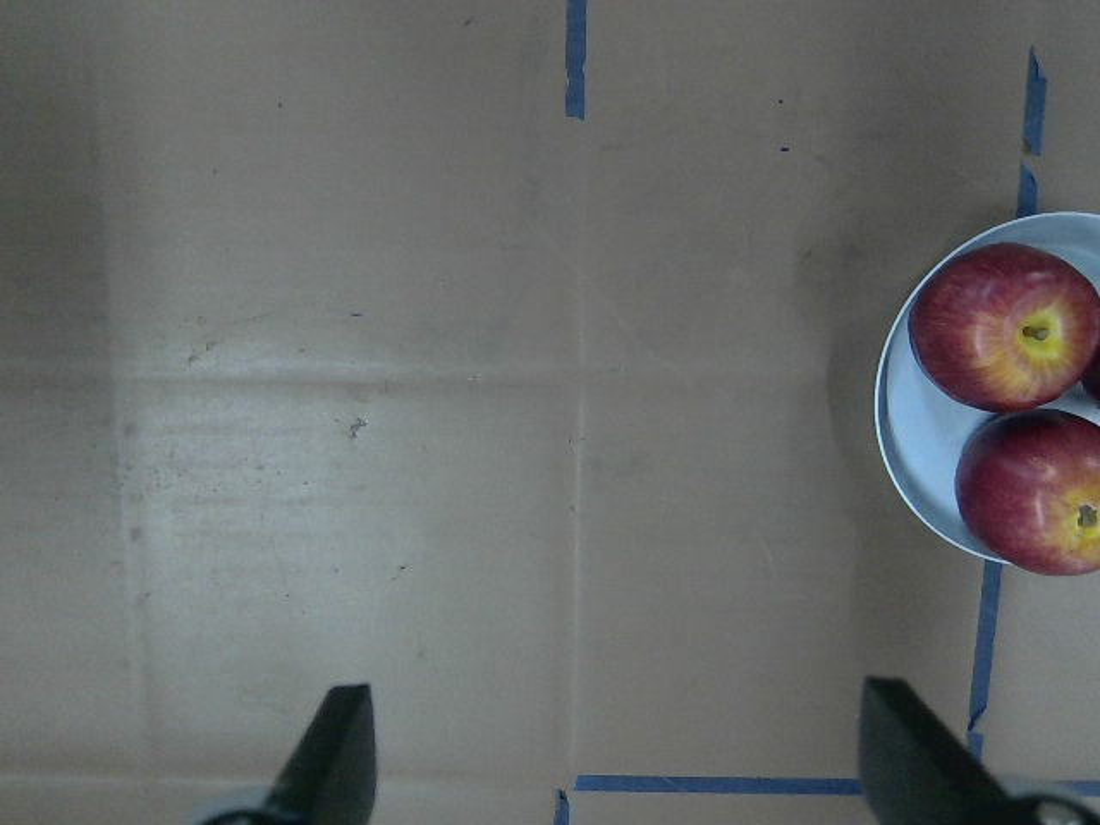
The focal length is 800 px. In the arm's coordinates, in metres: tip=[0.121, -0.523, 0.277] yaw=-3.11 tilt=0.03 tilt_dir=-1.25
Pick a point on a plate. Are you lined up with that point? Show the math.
Plate: pixel (922, 428)
Spot straight below the gripper: (582, 478)
Offset right in the image ≈ 0.179 m
Offset up in the image ≈ 0.024 m
Image right, in the arm's axes = (cos(yaw), sin(yaw)) = (cos(-3.11), sin(-3.11)) = (-1.000, -0.032)
Image up, in the arm's axes = (-sin(yaw), cos(yaw)) = (0.032, -1.000)
Move = offset right × image right + offset up × image up = 0.179 × (-1.000, -0.032) + 0.024 × (0.032, -1.000) = (-0.178, -0.030) m
New position = tip + move = (0.121, -0.523) + (-0.178, -0.030) = (-0.057, -0.553) m
Length of the move = √((-0.178)² + (-0.030)²) = 0.181 m
Lined up (within 0.02 m)? 0.181 ≥ 0.02, so no
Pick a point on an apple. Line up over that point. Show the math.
Apple: pixel (1006, 318)
Spot straight below the gripper: (582, 478)
Offset right in the image ≈ 0.188 m
Offset up in the image ≈ 0.080 m
Image right, in the arm's axes = (cos(yaw), sin(yaw)) = (cos(-3.11), sin(-3.11)) = (-1.000, -0.032)
Image up, in the arm's axes = (-sin(yaw), cos(yaw)) = (0.032, -1.000)
Move = offset right × image right + offset up × image up = 0.188 × (-1.000, -0.032) + 0.080 × (0.032, -1.000) = (-0.185, -0.086) m
New position = tip + move = (0.121, -0.523) + (-0.185, -0.086) = (-0.064, -0.609) m
Length of the move = √((-0.185)² + (-0.086)²) = 0.204 m
Lined up already (within 0.02 m)? 0.204 ≥ 0.02, so no
